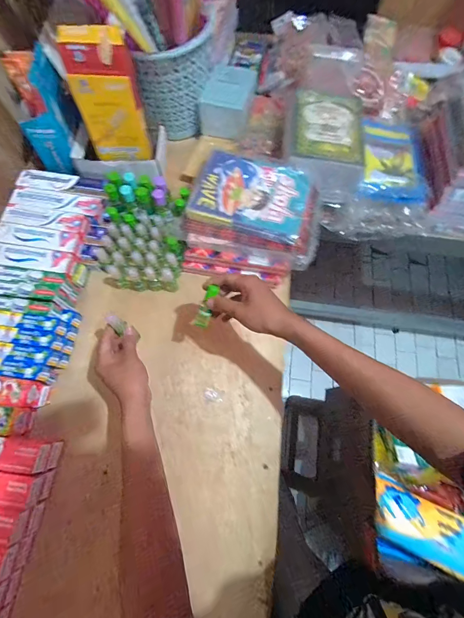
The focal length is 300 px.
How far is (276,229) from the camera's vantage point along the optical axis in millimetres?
540

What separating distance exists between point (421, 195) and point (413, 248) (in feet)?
3.184

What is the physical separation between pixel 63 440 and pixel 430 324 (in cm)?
152.9

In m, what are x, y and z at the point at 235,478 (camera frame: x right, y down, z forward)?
(0.007, 0.299, 0.521)

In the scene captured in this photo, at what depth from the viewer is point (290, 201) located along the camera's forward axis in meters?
0.574

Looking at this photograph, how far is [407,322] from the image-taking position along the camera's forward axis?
1.423 metres

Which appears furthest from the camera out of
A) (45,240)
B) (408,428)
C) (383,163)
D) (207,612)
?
(383,163)

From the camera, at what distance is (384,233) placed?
2.236 feet

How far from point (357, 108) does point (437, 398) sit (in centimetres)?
61.9

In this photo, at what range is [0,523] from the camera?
0.428 m

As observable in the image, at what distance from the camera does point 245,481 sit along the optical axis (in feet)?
1.701

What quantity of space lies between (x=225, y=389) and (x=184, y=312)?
175 mm

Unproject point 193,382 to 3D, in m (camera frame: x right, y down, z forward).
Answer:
(-0.074, 0.142, 0.570)

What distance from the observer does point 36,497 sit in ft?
1.522

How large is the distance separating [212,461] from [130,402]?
0.208 m

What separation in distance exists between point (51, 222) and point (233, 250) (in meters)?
0.378

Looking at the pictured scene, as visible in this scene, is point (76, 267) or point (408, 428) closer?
point (408, 428)

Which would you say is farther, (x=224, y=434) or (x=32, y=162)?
(x=32, y=162)

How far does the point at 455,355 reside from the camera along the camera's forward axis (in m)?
1.381

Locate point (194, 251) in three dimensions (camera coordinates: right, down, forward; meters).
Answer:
(-0.075, -0.115, 0.596)

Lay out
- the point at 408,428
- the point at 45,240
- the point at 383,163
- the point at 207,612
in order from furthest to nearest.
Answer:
1. the point at 383,163
2. the point at 45,240
3. the point at 207,612
4. the point at 408,428

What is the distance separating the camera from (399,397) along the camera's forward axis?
0.326 meters
